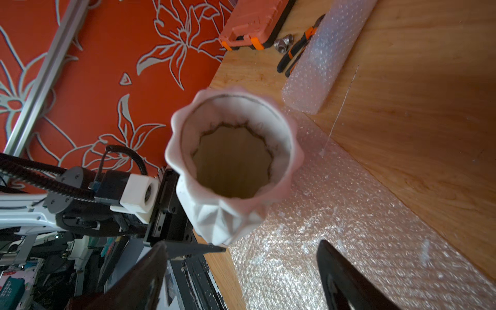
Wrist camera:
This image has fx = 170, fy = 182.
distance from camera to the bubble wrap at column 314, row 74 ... 13.0 inches.
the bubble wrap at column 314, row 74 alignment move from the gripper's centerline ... Right 5.3 inches / up 2.4 inches.
